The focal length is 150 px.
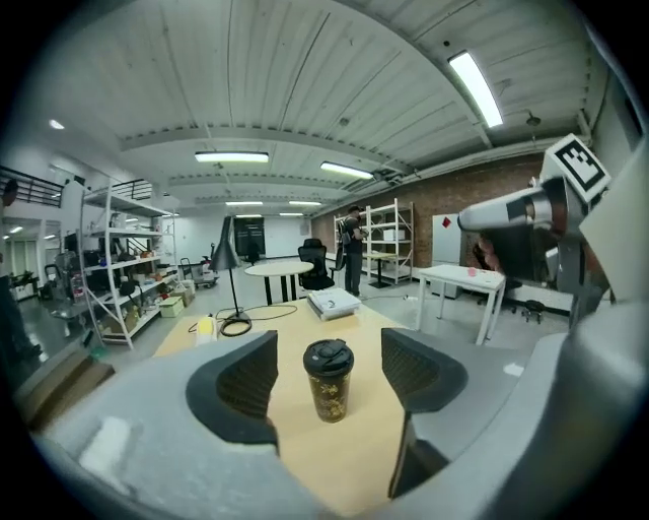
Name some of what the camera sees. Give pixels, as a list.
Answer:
- black lid (329, 356)
- bottle (331, 395)

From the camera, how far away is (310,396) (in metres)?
0.30
